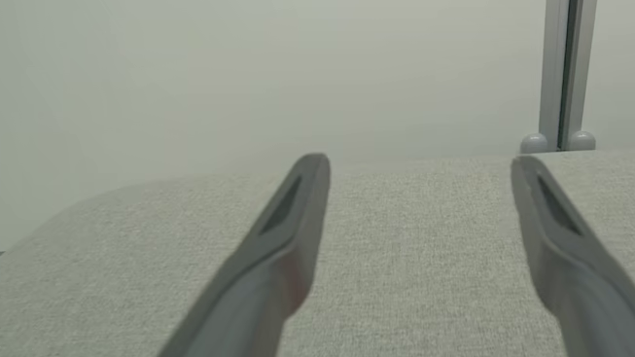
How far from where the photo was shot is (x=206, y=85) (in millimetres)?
732

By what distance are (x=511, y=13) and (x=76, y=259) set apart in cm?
53.0

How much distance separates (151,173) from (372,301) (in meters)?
0.640

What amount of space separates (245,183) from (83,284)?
5.54 inches

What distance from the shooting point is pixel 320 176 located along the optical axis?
0.095m

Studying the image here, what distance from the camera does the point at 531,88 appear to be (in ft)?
2.044

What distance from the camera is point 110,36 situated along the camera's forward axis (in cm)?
72.3

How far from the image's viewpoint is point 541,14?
565 millimetres

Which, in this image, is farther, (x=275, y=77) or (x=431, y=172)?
(x=275, y=77)

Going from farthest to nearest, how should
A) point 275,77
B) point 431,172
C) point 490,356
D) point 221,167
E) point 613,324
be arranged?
point 221,167 → point 275,77 → point 431,172 → point 490,356 → point 613,324

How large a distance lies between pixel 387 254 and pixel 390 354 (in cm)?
7.8

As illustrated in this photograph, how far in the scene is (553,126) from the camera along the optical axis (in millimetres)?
650

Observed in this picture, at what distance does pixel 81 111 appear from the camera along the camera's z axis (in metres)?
0.804

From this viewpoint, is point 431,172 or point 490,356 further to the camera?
point 431,172

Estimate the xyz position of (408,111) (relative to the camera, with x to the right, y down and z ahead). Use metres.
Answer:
(0.130, -0.098, 0.682)

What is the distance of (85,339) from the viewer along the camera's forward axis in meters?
0.309

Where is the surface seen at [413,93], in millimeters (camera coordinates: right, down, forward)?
(134, -121, 665)

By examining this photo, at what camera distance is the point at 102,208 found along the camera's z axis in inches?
18.26

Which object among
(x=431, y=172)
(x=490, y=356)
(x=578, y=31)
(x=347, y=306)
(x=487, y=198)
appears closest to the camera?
(x=490, y=356)

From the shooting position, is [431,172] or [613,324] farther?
[431,172]

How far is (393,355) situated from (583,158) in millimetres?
241

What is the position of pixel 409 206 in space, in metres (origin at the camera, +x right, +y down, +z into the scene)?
(0.067, 0.021, 0.350)

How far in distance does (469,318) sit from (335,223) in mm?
131
